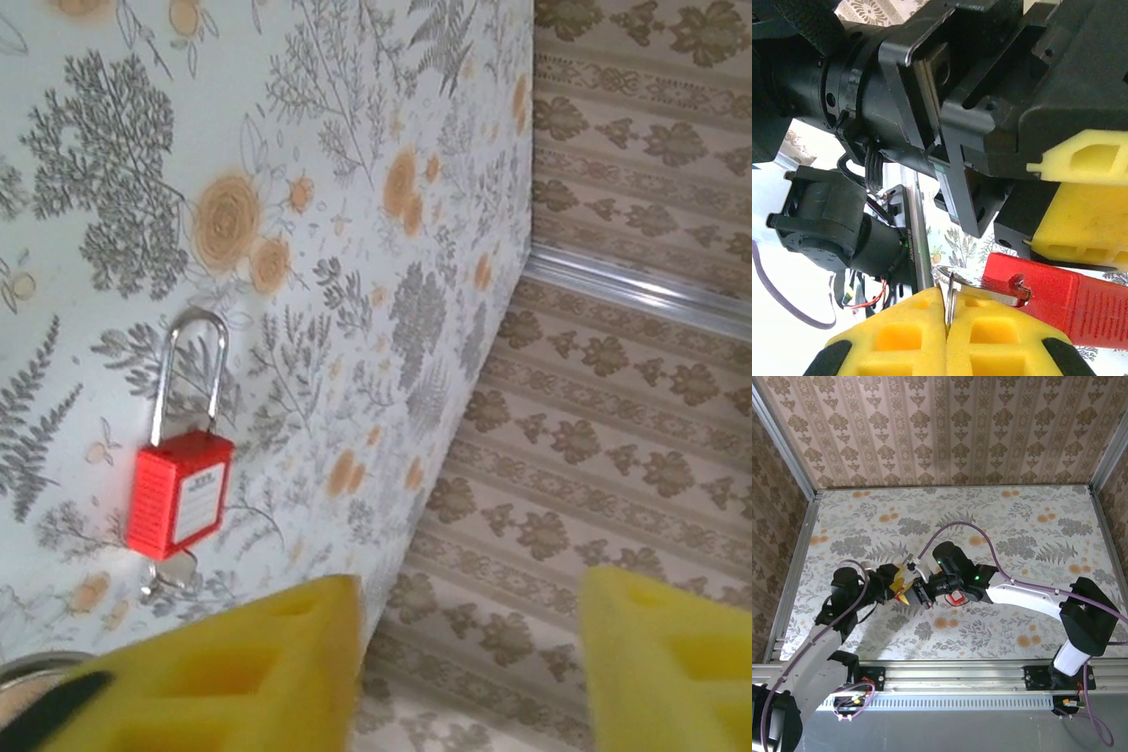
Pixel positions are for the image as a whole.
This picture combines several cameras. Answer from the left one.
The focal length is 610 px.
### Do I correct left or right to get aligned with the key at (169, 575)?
left

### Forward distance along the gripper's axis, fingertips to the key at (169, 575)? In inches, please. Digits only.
5.4

